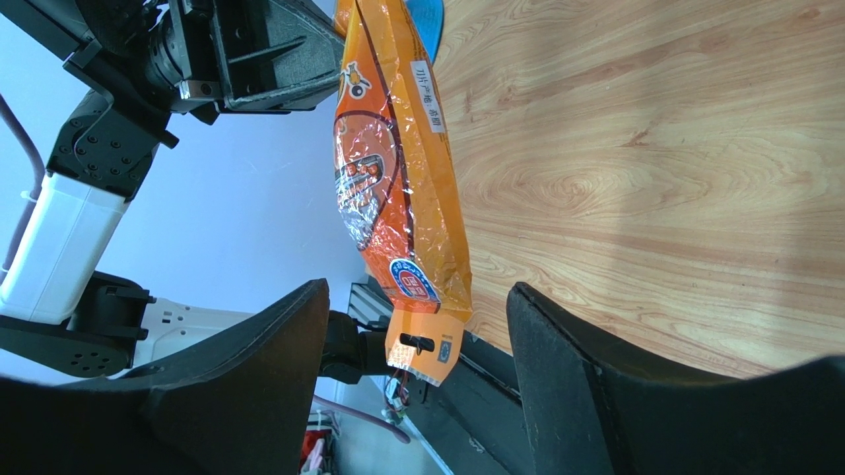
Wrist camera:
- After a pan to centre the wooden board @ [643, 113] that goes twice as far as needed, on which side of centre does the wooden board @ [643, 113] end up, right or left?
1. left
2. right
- 1.
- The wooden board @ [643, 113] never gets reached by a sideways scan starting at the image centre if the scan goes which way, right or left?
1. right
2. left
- 2.
